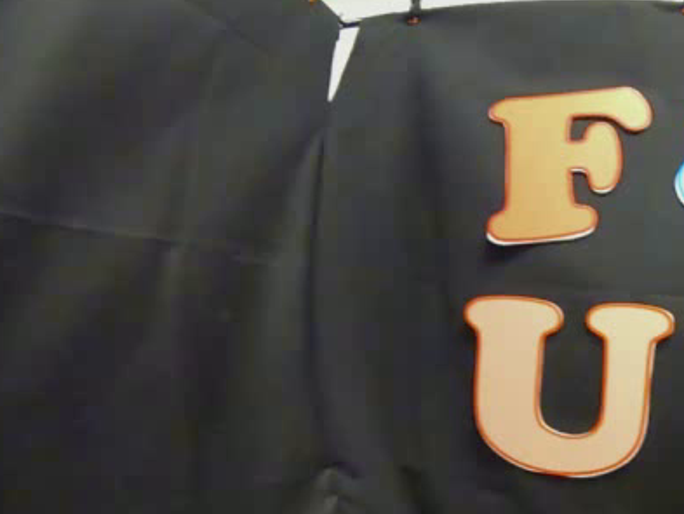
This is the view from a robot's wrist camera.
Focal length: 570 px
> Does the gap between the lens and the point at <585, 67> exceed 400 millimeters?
yep
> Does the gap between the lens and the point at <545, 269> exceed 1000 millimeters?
nope
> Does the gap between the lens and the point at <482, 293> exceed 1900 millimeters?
nope
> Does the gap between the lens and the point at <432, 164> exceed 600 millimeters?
yep
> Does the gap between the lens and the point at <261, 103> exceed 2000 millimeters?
nope
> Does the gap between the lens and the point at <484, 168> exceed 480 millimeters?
yep
